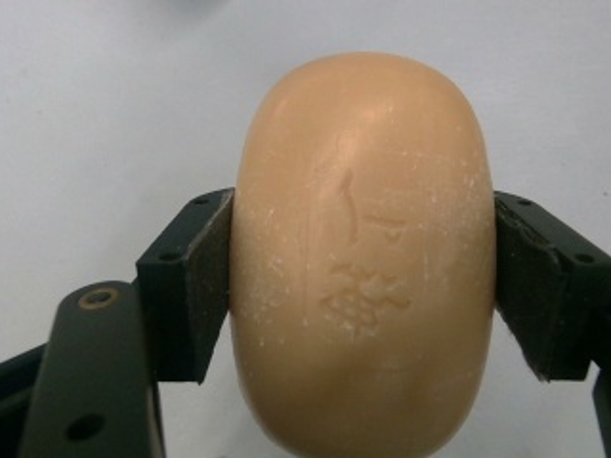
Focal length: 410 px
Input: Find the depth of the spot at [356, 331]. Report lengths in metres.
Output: Approx. 0.080 m
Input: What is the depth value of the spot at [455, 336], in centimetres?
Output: Approx. 8.4 cm
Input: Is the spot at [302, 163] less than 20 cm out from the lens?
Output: Yes
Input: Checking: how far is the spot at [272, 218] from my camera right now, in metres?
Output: Approx. 0.087 m
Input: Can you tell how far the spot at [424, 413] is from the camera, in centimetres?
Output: Approx. 8.5 cm
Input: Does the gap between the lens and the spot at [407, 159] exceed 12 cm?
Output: No
